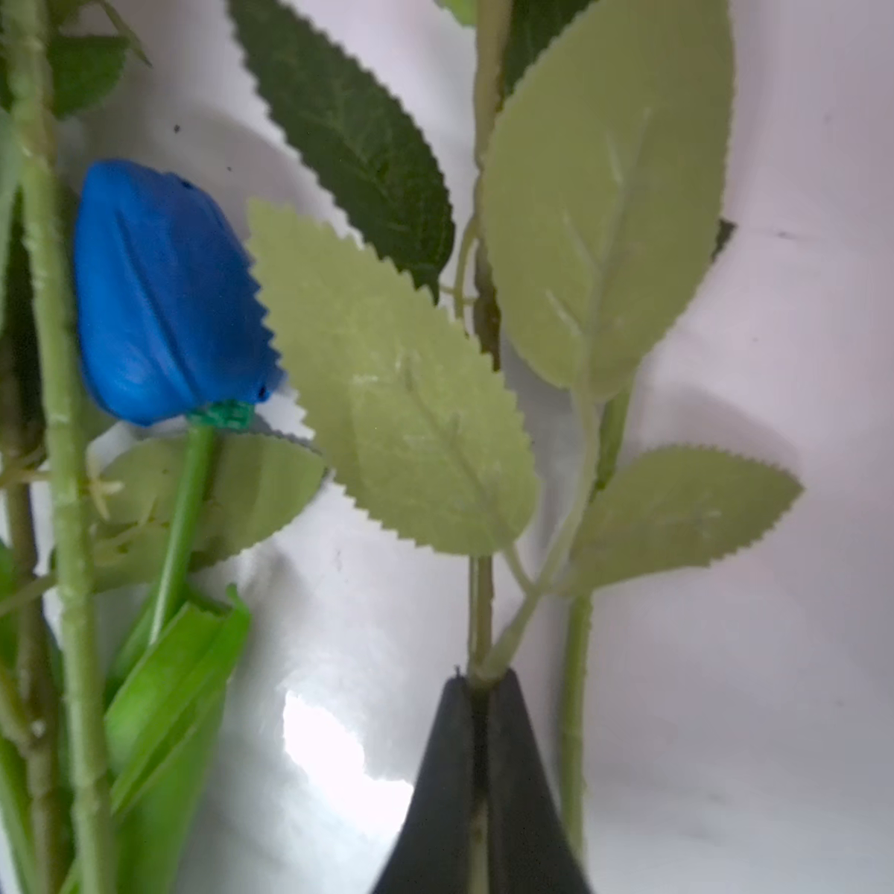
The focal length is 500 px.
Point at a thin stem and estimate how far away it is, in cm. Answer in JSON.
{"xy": [201, 433], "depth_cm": 9.5}
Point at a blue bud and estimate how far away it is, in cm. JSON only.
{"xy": [176, 352], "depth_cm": 8.1}
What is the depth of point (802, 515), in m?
0.098
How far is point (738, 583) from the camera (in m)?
0.100
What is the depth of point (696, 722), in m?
0.100
